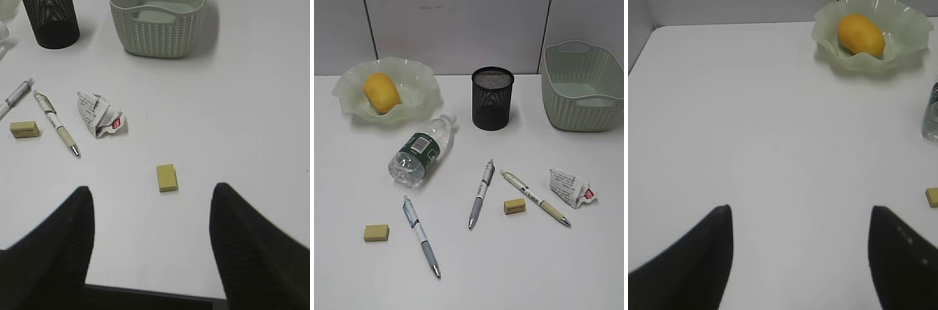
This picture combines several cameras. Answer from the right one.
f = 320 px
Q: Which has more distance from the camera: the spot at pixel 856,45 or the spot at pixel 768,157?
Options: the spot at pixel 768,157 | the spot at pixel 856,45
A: the spot at pixel 856,45
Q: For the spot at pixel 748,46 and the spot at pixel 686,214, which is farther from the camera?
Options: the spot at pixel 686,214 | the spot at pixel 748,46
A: the spot at pixel 748,46
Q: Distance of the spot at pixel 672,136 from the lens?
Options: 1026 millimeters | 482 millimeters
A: 482 millimeters
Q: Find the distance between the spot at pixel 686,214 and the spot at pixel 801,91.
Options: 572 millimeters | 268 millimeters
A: 268 millimeters
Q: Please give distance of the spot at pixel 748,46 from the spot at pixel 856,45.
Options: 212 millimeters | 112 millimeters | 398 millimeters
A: 212 millimeters
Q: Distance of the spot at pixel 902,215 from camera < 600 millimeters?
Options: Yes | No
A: Yes
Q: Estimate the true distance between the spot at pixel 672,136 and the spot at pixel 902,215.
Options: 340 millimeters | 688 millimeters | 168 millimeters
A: 340 millimeters
